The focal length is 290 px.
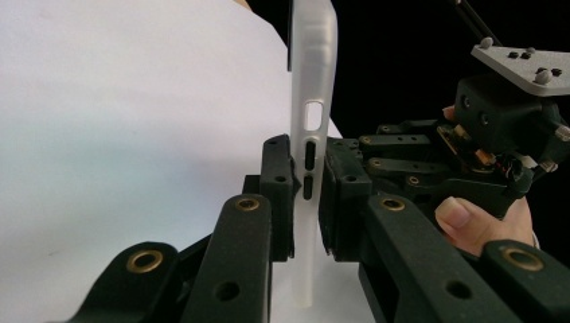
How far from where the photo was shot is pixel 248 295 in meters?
0.05

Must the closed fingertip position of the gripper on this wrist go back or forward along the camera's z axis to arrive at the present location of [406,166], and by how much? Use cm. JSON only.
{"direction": "forward", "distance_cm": 5.8}

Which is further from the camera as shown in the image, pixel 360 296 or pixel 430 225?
pixel 360 296

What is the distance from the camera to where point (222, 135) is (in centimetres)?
27.1

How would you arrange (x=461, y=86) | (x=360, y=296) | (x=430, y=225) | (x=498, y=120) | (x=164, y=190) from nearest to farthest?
1. (x=430, y=225)
2. (x=498, y=120)
3. (x=461, y=86)
4. (x=164, y=190)
5. (x=360, y=296)

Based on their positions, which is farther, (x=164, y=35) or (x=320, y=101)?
(x=164, y=35)

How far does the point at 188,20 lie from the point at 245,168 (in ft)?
0.64

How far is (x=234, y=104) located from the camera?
0.32 metres

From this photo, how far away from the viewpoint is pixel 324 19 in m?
0.07

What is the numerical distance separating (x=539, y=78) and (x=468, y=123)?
4.8cm

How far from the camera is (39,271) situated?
12.5cm

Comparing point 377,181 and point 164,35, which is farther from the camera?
point 164,35

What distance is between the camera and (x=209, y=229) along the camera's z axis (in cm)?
20.4

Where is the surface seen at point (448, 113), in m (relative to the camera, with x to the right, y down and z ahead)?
(0.119, -0.034, 0.209)

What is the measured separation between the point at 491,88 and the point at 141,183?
21.3 cm

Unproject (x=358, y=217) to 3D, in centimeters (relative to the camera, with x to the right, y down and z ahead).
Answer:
(2.1, 1.6, 8.4)

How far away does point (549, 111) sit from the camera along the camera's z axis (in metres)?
0.14

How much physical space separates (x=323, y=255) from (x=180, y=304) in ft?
0.82

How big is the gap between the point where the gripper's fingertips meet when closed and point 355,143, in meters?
0.09

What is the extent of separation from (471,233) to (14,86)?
0.858ft

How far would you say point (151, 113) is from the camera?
0.719 feet

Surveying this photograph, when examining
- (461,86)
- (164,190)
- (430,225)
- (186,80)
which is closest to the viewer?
(430,225)

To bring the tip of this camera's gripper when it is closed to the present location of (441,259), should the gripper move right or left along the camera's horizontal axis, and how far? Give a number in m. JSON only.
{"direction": "right", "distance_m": 0.020}

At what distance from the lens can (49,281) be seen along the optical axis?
12.5 centimetres

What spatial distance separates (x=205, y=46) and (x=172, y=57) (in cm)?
6.6

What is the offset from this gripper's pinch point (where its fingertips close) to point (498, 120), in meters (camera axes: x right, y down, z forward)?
(0.102, -0.023, 0.039)

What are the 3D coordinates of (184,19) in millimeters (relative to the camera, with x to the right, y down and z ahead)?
(-113, -161, 329)
